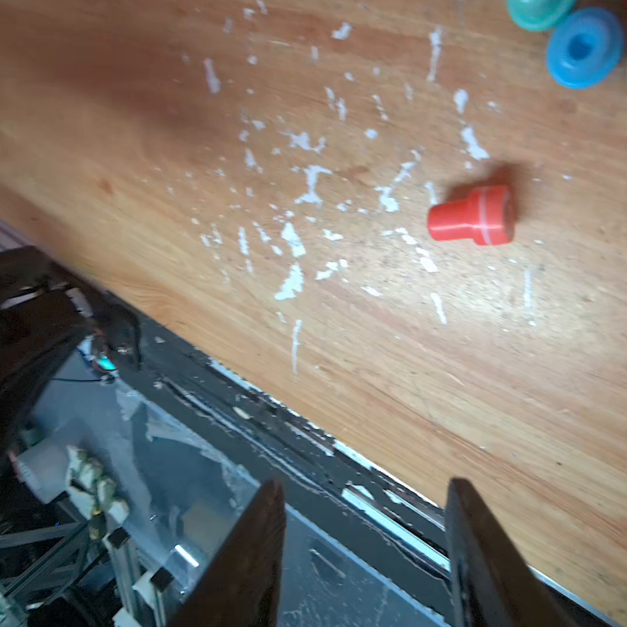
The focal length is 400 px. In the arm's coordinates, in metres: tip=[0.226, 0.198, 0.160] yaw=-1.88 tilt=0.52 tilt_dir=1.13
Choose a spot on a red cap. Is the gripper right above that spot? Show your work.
Red cap: pixel (478, 217)
Where the gripper would land: (504, 279)
Error right in the image ≈ -0.011 m
Error up in the image ≈ 0.035 m
Image right, in the arm's axes = (cos(yaw), sin(yaw)) = (cos(-1.88), sin(-1.88)) = (-0.304, -0.953)
Image up, in the arm's axes = (-sin(yaw), cos(yaw)) = (0.953, -0.304)
Move = error right × image right + error up × image up = -0.011 × (-0.304, -0.953) + 0.035 × (0.953, -0.304) = (0.037, 0.000) m
Goal = tip + move = (0.226, 0.198) + (0.037, 0.000) = (0.263, 0.198) m
Distance to move = √(0.037² + 0.000²) = 0.037 m
Lined up (within 0.02 m)? 0.037 ≥ 0.02, so no
